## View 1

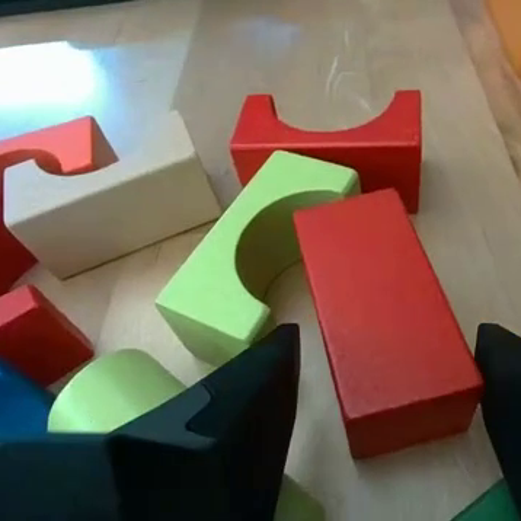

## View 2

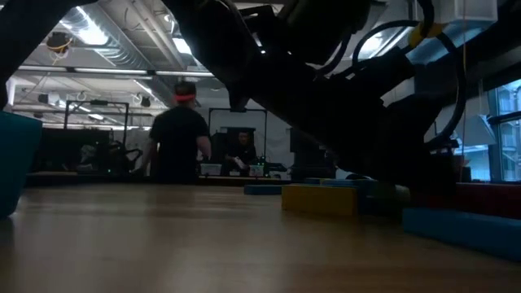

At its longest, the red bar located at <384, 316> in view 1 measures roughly 6.4 cm.
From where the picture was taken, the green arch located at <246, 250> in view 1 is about 12.9 cm away.
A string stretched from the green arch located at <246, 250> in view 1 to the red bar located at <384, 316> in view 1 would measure 4.5 cm.
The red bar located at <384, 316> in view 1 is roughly 2.9 cm across.
